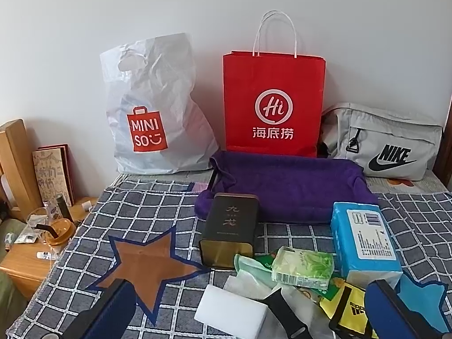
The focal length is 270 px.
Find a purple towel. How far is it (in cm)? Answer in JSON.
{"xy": [295, 190], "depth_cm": 59.4}
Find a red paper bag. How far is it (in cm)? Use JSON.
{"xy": [273, 94], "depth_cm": 58.1}
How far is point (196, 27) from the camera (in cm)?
58.4
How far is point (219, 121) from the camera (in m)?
0.735
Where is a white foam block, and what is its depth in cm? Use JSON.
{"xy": [234, 315], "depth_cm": 30.9}
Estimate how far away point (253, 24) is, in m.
0.582
